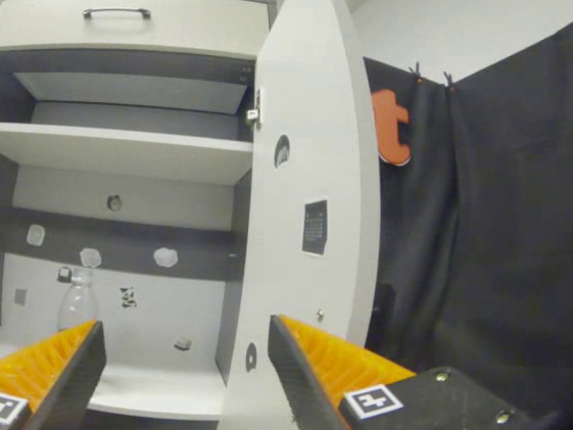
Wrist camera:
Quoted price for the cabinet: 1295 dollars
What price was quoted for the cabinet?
1295 dollars

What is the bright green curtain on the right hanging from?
The curtain is black, not green.

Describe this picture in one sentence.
A gripper with orange and black fingers faces an open white and grey cabinet with stickers and a clear bottle inside, beside a dark curtain.

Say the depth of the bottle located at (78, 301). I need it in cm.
It's roughly 38.7 cm from the lens.

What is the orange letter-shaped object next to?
The edge of the open white cabinet door.

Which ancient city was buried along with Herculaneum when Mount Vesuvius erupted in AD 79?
Pompeii was buried in that eruption.

